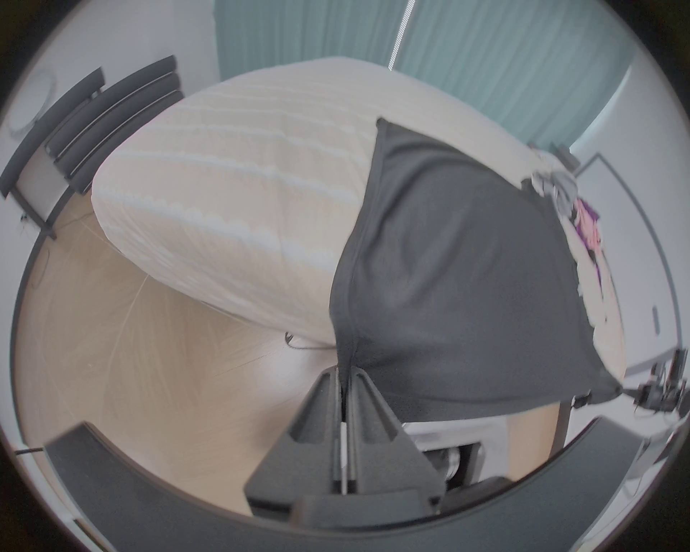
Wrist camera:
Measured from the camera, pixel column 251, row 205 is 163 mm away.
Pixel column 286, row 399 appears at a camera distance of 468 mm.
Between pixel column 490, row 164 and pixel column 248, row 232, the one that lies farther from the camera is pixel column 490, row 164.
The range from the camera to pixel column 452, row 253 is 177 mm.
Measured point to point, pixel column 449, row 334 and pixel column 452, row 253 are 84 mm apart.
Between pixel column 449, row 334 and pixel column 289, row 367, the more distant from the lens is pixel column 289, row 367.
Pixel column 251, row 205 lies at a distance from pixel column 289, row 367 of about 485 mm.
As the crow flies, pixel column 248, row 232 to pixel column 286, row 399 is 511 mm.
